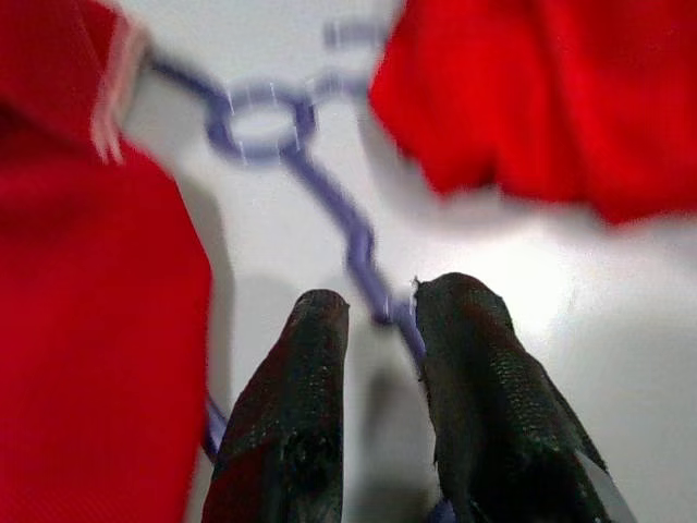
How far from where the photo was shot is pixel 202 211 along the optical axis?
163 millimetres

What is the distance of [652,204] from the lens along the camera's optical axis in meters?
0.144

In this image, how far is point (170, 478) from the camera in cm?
10.2

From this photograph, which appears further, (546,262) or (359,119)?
(359,119)

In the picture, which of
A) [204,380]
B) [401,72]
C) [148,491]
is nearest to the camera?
[148,491]

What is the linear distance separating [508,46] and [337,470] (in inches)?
6.19

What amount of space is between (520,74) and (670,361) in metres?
0.106

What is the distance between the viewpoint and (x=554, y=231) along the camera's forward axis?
15.7 centimetres

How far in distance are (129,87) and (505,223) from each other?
0.559 ft

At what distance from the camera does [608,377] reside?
4.97 inches

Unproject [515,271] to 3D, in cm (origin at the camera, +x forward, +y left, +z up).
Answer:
(14.8, -5.6, -0.6)

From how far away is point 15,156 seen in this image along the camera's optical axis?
5.48 inches

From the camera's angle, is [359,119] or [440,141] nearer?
[440,141]

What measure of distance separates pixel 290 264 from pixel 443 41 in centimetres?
10.0

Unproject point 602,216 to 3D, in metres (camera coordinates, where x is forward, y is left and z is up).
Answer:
(0.151, -0.088, 0.013)

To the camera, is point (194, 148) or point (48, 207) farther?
point (194, 148)

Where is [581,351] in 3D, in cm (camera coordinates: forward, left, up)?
(13.1, -7.0, -2.9)

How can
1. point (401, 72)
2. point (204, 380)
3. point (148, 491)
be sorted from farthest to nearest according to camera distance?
1. point (401, 72)
2. point (204, 380)
3. point (148, 491)

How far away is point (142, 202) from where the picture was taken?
0.461 feet

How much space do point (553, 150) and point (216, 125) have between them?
136 mm

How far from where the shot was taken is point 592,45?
15.4 cm

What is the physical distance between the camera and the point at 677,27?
0.473 feet

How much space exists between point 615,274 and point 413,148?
3.17 inches
